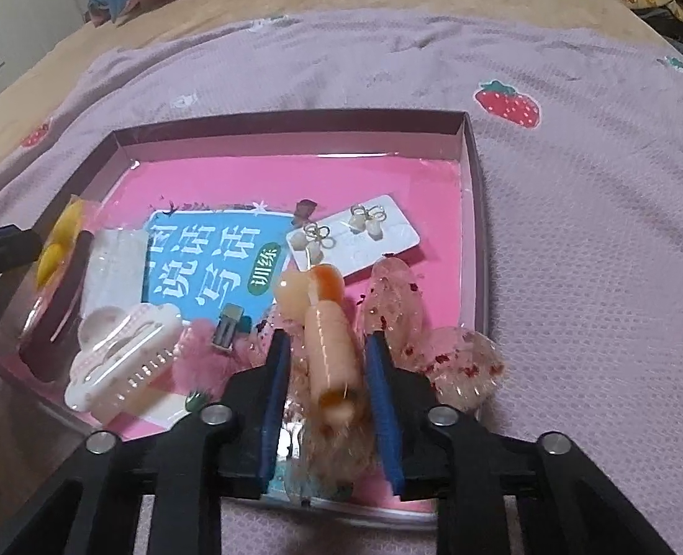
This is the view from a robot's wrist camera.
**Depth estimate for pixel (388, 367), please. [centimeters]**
Approximately 10.2 centimeters.

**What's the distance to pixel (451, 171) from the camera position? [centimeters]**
Approximately 23.8 centimeters.

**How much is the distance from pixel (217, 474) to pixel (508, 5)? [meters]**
It's about 0.669 meters.

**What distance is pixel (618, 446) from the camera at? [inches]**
Approximately 4.9 inches.

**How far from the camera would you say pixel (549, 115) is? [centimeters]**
Around 25.4 centimeters.

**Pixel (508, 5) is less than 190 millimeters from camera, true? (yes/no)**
no

